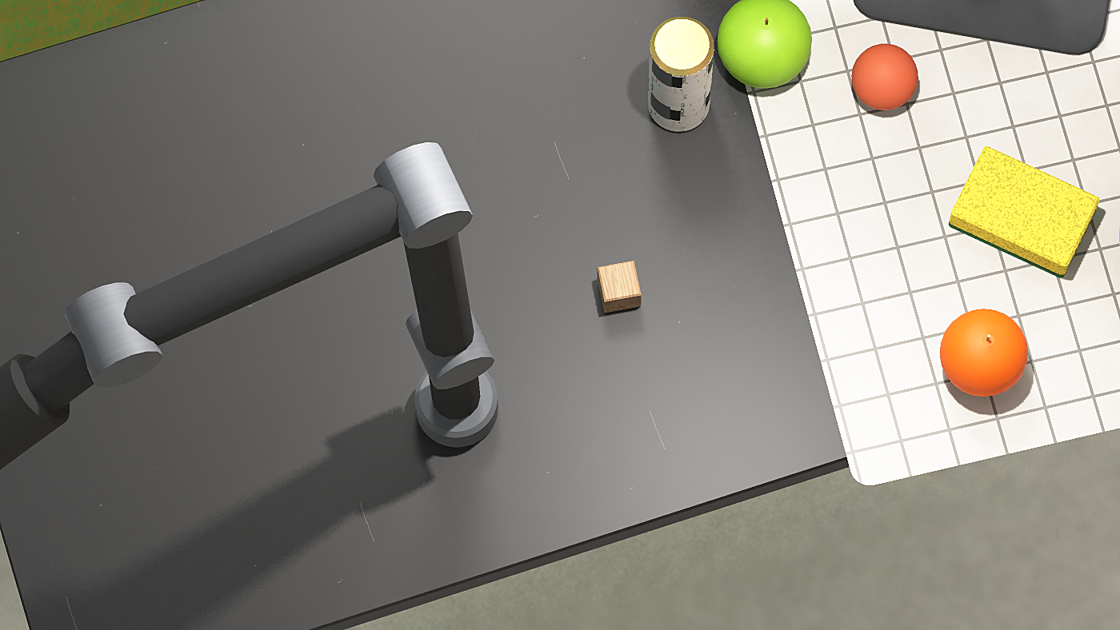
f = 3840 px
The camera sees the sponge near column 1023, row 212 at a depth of 3.23 metres.
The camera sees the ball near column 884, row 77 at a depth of 3.24 metres.
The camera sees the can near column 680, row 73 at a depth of 3.16 metres.
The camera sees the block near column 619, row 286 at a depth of 3.21 metres.
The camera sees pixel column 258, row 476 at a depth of 3.19 metres.
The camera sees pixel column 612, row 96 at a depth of 3.30 metres.
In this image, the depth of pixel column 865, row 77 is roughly 3.25 metres.
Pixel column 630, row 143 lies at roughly 3.28 metres from the camera.
